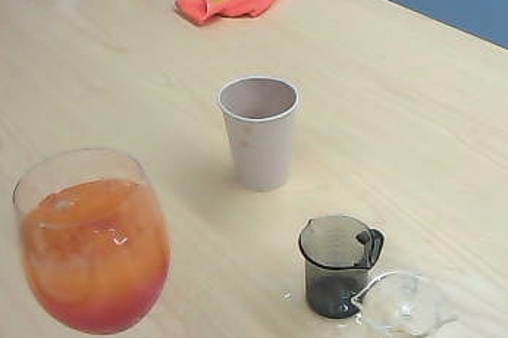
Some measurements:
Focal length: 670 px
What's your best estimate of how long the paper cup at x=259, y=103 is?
111 millimeters
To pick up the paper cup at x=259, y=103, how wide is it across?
58 millimeters
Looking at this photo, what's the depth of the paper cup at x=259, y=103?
663 millimeters
